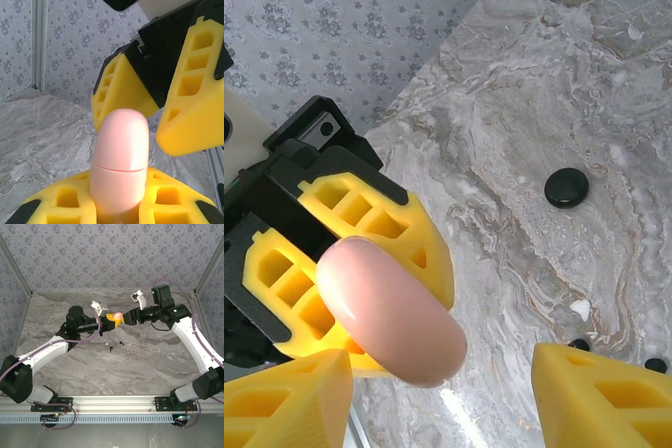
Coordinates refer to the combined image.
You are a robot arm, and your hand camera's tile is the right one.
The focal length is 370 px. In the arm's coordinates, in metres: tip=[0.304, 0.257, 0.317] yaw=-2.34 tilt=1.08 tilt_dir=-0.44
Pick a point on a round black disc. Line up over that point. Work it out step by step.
Round black disc: pixel (567, 186)
Where the gripper would land: (441, 362)
Gap right in the picture ≈ 0.002 m
Gap up in the picture ≈ 0.226 m
Picture right, in the arm's axes = (cos(yaw), sin(yaw)) = (cos(-2.34), sin(-2.34)) = (-0.696, -0.718)
Picture up, in the arm's axes = (-sin(yaw), cos(yaw)) = (0.718, -0.696)
Move = gap right × picture right + gap up × picture up = 0.002 × (-0.696, -0.718) + 0.226 × (0.718, -0.696) = (0.161, -0.159) m
Goal = tip + move = (0.304, 0.257) + (0.161, -0.159) = (0.465, 0.098) m
Distance to move = √(0.161² + (-0.159)²) = 0.226 m
Lined up before moving (within 0.02 m)? 0.226 ≥ 0.02, so no
